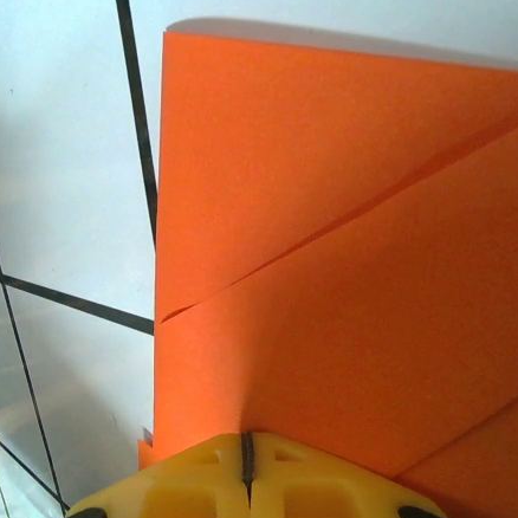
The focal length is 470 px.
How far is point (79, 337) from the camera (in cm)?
13.7
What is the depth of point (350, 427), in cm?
7.3
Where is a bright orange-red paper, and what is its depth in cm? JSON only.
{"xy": [389, 232], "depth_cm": 5.9}
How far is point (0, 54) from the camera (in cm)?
12.0
